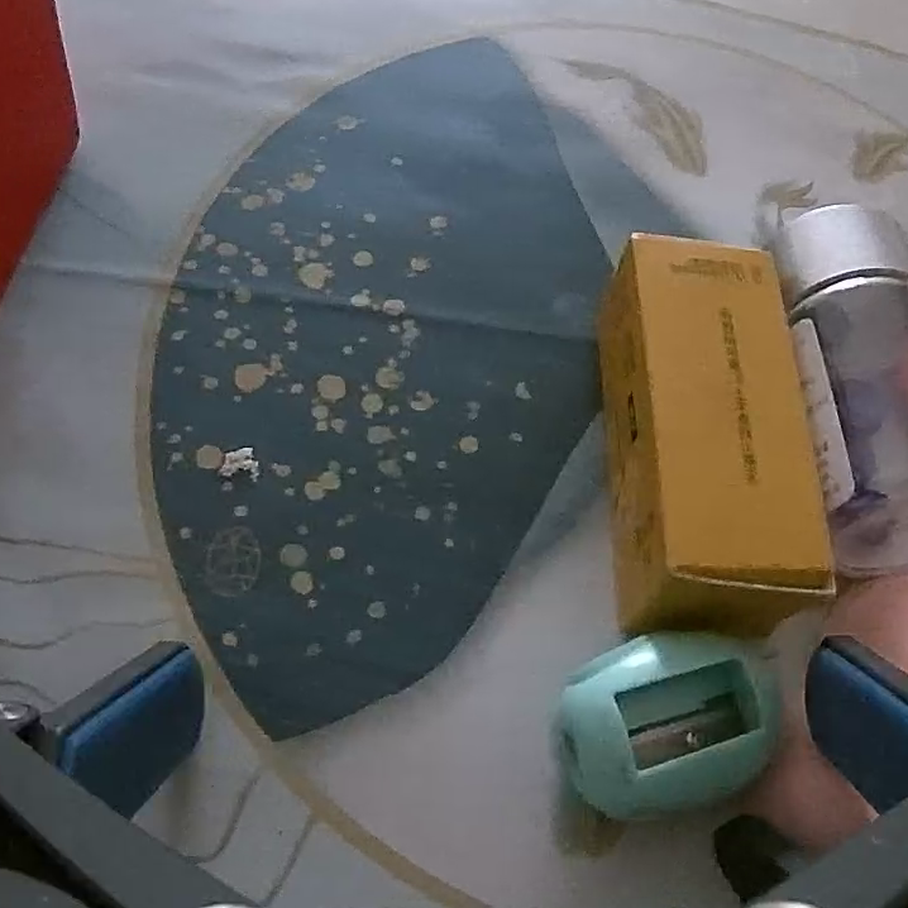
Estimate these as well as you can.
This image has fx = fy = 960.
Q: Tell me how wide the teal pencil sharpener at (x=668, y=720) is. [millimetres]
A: 37 mm
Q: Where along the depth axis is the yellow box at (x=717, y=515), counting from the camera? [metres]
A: 0.151 m
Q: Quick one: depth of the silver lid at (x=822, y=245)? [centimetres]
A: 18.3 cm
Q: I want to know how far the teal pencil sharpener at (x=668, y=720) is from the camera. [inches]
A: 5.8 in
